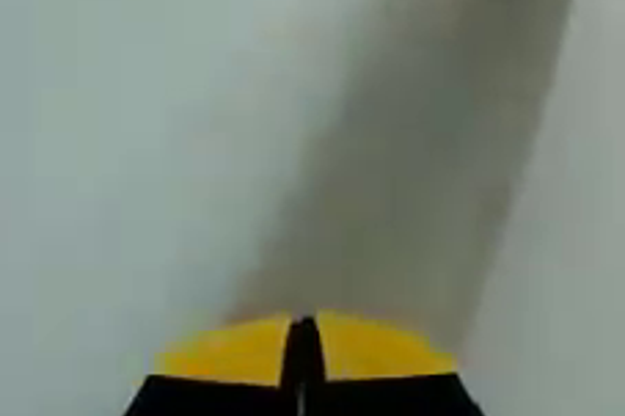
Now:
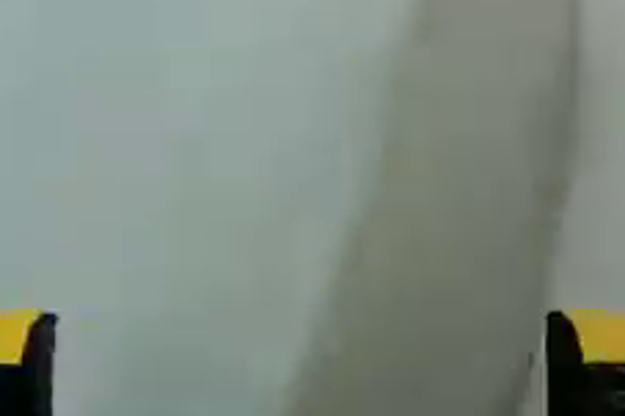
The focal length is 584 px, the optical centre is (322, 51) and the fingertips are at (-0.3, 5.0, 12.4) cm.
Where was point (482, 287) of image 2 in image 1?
[414, 288]
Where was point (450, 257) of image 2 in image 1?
[375, 250]
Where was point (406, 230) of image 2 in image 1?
[334, 213]
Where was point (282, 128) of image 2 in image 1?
[219, 77]
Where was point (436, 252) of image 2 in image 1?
[362, 242]
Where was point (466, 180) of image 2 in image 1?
[406, 171]
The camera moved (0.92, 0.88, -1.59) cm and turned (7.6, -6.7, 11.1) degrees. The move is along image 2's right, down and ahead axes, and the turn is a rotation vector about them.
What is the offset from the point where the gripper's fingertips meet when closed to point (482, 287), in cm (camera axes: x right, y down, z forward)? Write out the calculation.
Match in image 1: (414, 288)
Lens distortion: too large to triangulate
Depth ≈ 15.9 cm
Right of the camera ≈ 4.8 cm
Down from the camera ≈ 7.0 cm
Offset = (right, down, depth) − fingertips = (4.8, 7.0, 15.9) − (-0.3, 5.0, 12.4) = (5.1, 2.0, 3.5) cm
If I closed now, would that point be between the fingertips? no
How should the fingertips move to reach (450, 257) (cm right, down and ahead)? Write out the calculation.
Match in image 1: (375, 250)
Lens distortion: too large to triangulate
Depth ≈ 16.6 cm
Right of the camera ≈ 3.9 cm
Down from the camera ≈ 6.2 cm
Offset = (right, down, depth) − fingertips = (3.9, 6.2, 16.6) − (-0.3, 5.0, 12.4) = (4.2, 1.2, 4.2) cm
If I closed now, would that point be between the fingertips? no
